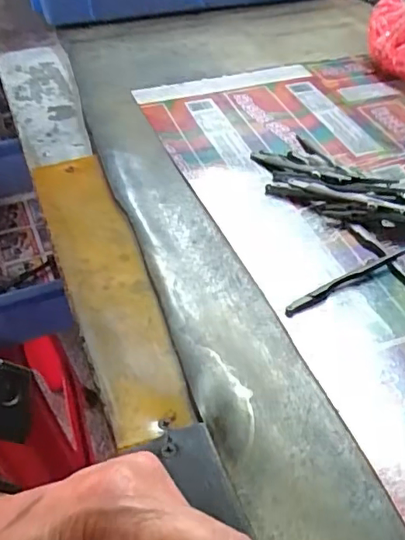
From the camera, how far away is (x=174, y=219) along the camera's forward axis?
429mm

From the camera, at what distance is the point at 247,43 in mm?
670

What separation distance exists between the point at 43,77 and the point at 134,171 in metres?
0.224

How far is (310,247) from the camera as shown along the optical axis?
400 mm

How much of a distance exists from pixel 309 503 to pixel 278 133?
361mm

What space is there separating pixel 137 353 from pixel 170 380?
0.029 m

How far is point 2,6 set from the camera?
784mm

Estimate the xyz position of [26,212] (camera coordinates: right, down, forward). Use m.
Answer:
(-0.228, -0.075, 0.735)

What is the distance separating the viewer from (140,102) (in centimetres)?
57.5

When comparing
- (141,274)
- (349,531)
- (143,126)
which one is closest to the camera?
(349,531)

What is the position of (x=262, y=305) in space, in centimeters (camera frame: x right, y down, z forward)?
(4.0, 2.3, 35.9)

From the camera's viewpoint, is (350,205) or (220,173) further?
(220,173)

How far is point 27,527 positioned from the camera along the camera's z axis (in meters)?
0.163

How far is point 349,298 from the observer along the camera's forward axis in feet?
1.172

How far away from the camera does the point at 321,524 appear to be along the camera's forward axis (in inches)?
9.88

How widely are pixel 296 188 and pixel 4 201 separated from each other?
43.9cm

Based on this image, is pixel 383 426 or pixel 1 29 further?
pixel 1 29

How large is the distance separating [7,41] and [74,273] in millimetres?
468

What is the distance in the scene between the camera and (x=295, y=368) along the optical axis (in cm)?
31.9

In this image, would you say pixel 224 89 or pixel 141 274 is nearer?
pixel 141 274

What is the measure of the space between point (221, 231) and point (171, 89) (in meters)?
0.240

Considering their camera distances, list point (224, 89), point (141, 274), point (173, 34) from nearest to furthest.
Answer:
1. point (141, 274)
2. point (224, 89)
3. point (173, 34)

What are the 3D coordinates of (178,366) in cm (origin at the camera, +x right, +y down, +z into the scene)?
(-1.4, 5.6, 31.9)
